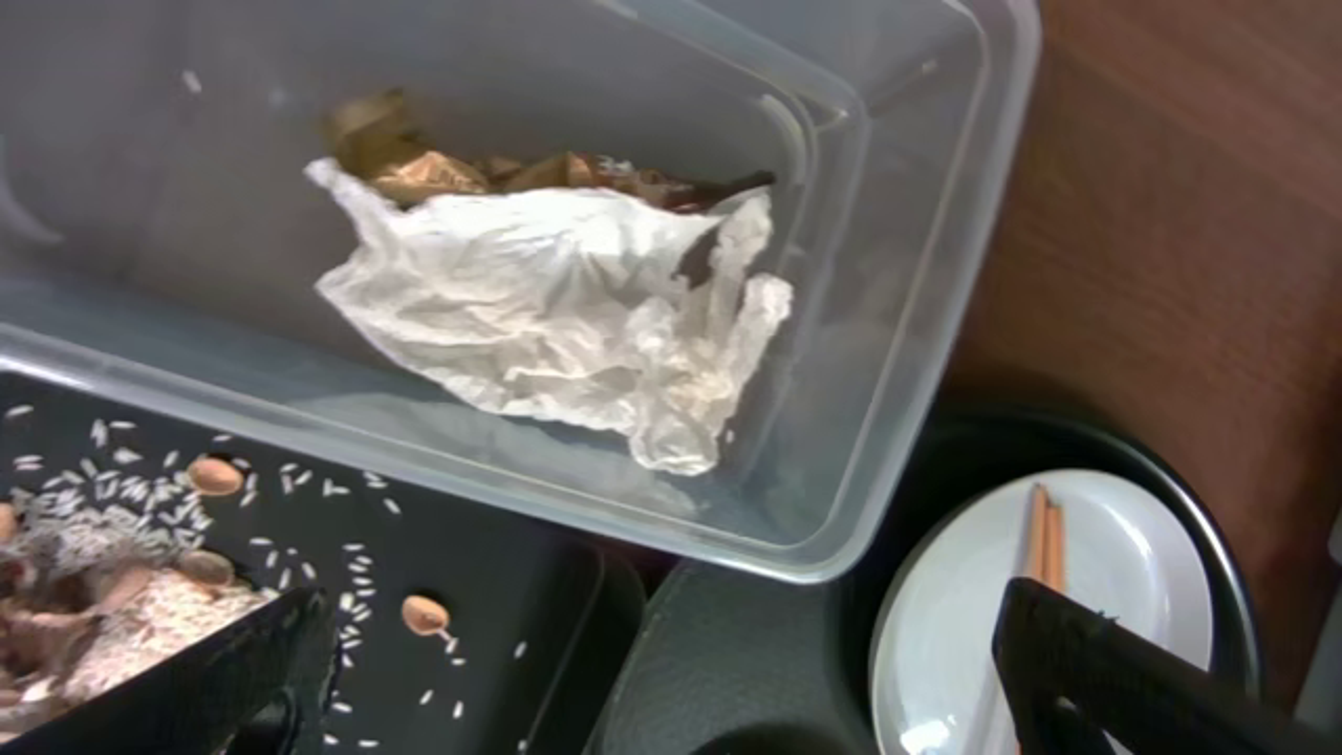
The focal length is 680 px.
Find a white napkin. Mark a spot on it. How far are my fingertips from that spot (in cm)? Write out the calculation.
Where the fingertips would meet: at (666, 619), depth ~ 9.5 cm
White napkin: at (514, 292), depth ~ 24.2 cm
Forward = object depth - fingertip depth = 24.2 - 9.5 = 14.7 cm
Right of the fingertips ~ -5.5 cm
Down from the fingertips ~ -6.4 cm
Total distance = sqrt(forward**2 + right**2 + down**2) = sqrt(14.7**2 + (-5.5)**2 + (-6.4)**2) = 16.9 cm
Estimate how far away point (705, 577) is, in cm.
29.8
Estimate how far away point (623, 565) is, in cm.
28.8
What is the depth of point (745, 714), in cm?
30.8
